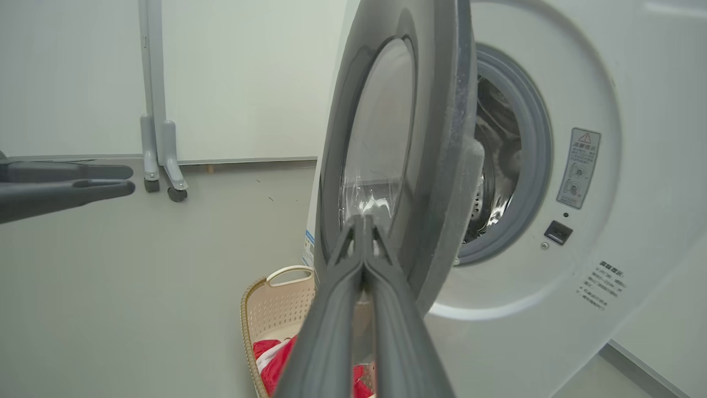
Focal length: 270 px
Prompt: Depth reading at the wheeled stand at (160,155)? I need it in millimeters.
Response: 953 millimetres.

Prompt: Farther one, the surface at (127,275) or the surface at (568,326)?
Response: The surface at (127,275), I'd say.

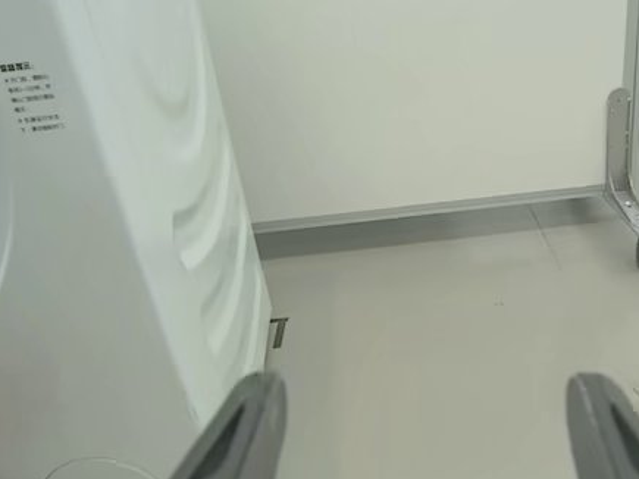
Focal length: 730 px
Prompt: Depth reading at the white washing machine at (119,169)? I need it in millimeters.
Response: 513 millimetres.

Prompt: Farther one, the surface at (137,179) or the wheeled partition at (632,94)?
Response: The wheeled partition at (632,94), I'd say.

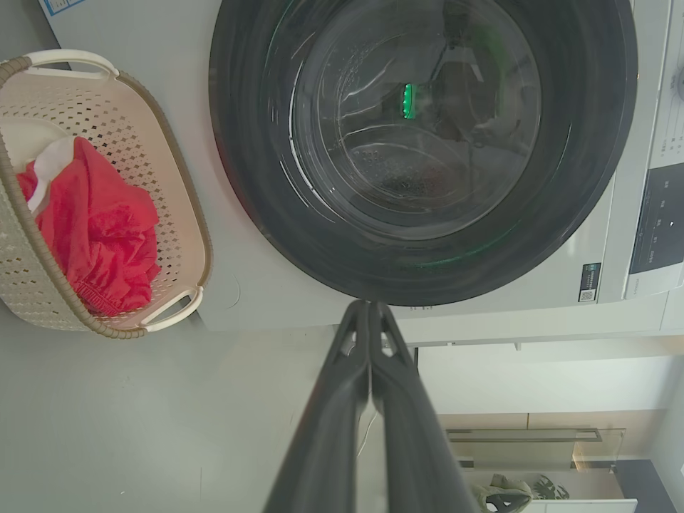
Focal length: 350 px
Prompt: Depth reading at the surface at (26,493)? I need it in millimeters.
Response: 367 millimetres.

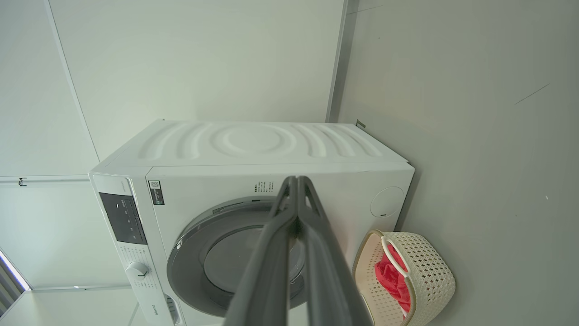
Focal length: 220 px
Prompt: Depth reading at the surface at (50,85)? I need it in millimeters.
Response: 628 millimetres.

